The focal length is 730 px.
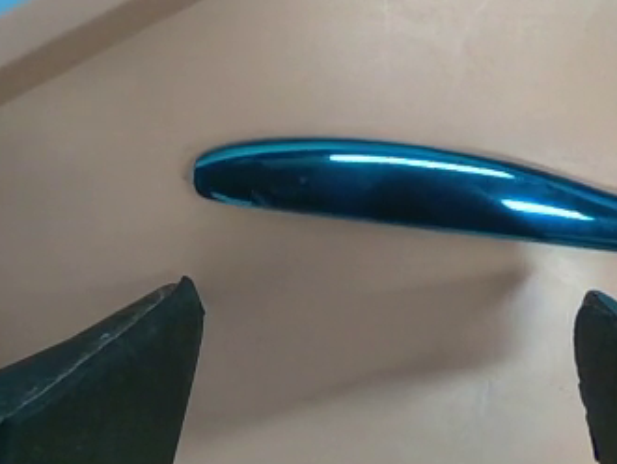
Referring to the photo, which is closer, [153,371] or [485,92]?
[153,371]

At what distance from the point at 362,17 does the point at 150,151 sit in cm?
5.0

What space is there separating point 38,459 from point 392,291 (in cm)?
8.9

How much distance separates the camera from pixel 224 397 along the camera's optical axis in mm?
166

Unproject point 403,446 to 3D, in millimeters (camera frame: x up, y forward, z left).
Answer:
(-50, 172, -23)

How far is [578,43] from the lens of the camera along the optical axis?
5.86 inches

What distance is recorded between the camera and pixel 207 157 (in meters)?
0.149

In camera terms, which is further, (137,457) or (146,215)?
(146,215)

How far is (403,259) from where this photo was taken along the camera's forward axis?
0.160 meters

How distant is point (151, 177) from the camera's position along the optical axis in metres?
0.151

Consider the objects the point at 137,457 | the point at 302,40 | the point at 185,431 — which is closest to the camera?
the point at 137,457

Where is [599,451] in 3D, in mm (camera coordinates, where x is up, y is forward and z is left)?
(-40, 128, -53)

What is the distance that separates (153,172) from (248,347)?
4.3 cm

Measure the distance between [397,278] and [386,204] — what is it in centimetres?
1.9

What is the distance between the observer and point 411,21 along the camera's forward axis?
5.74 inches

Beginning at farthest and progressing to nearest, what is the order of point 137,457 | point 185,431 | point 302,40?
point 185,431 > point 302,40 > point 137,457

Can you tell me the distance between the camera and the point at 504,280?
6.40 inches

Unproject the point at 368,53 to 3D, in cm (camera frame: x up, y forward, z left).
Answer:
(3.6, 14.7, -1.2)

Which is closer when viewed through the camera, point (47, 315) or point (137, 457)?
point (137, 457)

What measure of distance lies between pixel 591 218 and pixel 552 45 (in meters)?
0.038

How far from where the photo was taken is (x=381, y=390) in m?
0.168

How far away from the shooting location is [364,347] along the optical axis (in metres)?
0.165

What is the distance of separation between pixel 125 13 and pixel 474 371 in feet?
0.350
